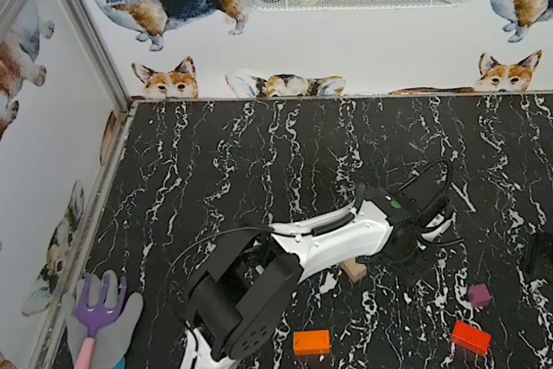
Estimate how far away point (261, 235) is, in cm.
54.9
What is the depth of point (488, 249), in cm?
98.1
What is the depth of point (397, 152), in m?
1.14
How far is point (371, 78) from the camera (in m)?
1.26
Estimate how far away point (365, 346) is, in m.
0.86
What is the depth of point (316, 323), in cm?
89.4
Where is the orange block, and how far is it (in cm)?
(307, 343), 85.1 cm
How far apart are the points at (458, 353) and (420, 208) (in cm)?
29.3
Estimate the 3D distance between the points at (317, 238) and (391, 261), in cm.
26.8
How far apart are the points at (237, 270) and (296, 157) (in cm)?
56.6
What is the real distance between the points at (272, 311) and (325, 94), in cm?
81.9
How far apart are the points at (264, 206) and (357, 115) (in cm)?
32.0
